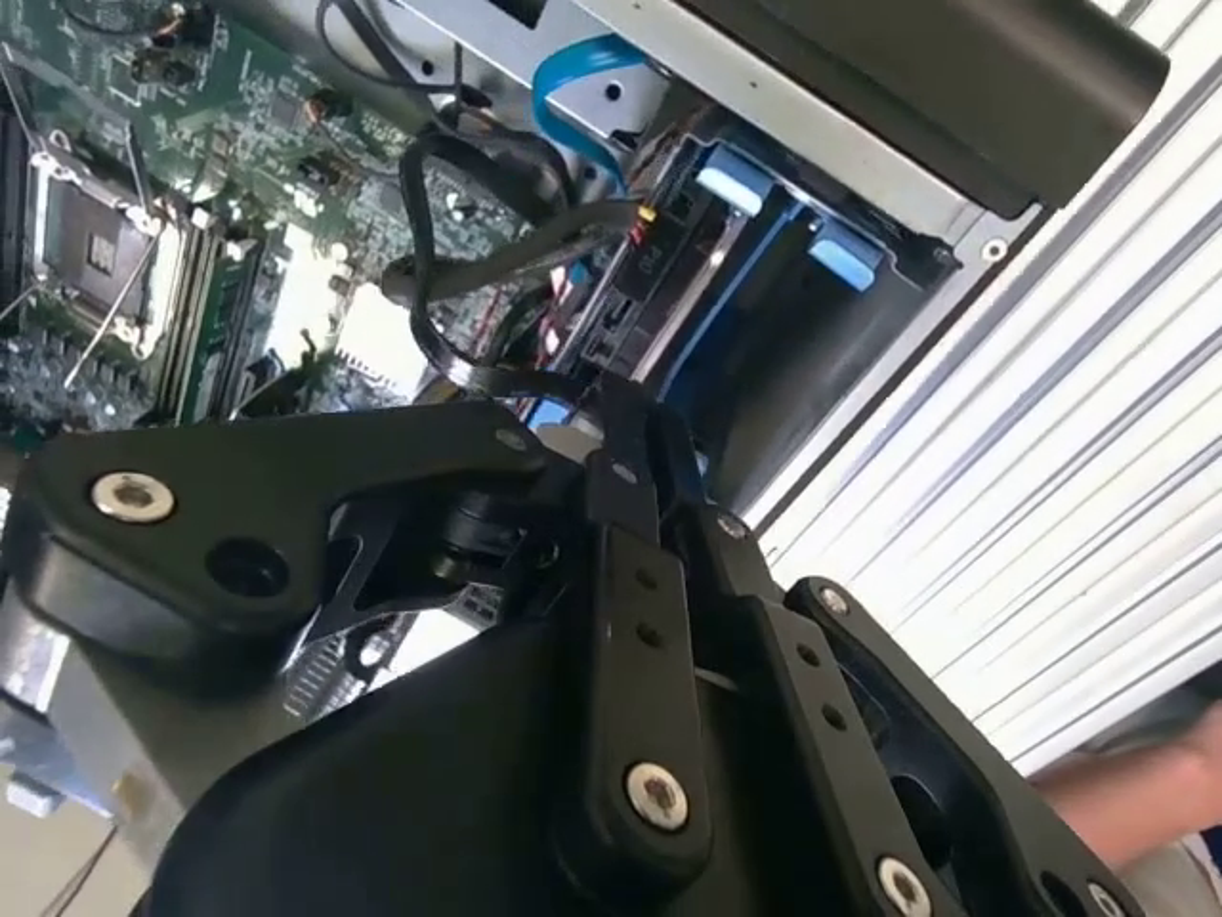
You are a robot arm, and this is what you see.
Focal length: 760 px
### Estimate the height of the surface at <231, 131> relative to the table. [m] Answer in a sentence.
The surface at <231, 131> is 0.041 metres above the table.

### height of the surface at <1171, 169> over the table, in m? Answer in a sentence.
The surface at <1171, 169> is 0.000 metres above the table.

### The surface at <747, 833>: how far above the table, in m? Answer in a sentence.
Measured up from the table, the surface at <747, 833> is at 0.302 metres.

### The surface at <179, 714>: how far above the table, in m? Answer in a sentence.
The surface at <179, 714> is 0.316 metres above the table.

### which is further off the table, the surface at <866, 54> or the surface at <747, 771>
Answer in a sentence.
The one that's higher is the surface at <747, 771>.

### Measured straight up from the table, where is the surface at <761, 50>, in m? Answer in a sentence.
Relative to the table, the height of the surface at <761, 50> is 0.176 metres.

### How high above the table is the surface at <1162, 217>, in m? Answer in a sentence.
Measured up from the table, the surface at <1162, 217> is at 0.000 metres.

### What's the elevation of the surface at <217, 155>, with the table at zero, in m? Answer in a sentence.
Measured up from the table, the surface at <217, 155> is at 0.042 metres.

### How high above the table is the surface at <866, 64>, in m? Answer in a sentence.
Measured up from the table, the surface at <866, 64> is at 0.176 metres.

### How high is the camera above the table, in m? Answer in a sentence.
The lens's height over the table is 0.349 metres.

